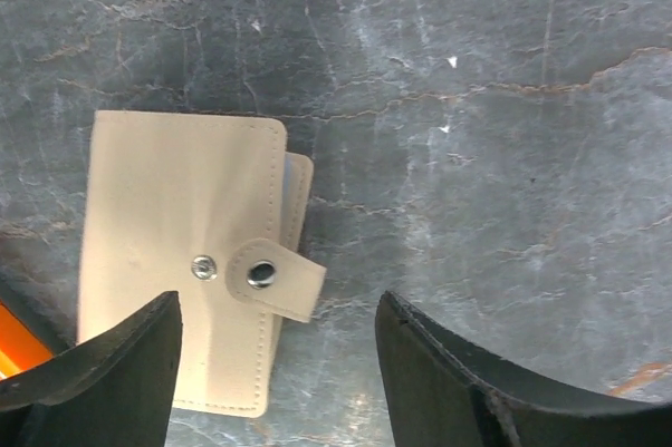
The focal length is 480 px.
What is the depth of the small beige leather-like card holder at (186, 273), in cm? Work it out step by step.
Real span ≈ 10.2 cm
Opposite edges: (190, 409), (215, 115)
Span in the image = √((215 - 190)² + (409 - 115)²) = 295 px
Depth = focal length × real span / span in the image = 480 × 10.2 / 295 = 16.6 cm
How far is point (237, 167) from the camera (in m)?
0.16
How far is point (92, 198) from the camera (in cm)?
17.2
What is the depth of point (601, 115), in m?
0.17
